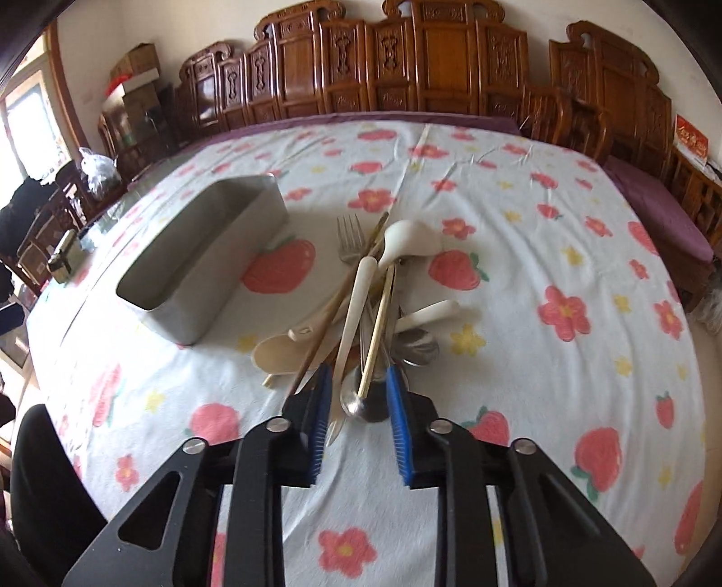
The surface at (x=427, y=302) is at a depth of nine inches.
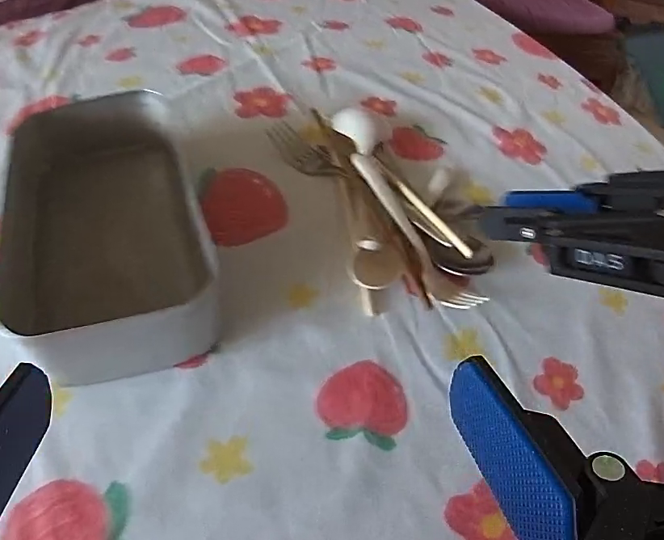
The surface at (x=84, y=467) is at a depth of nine inches.
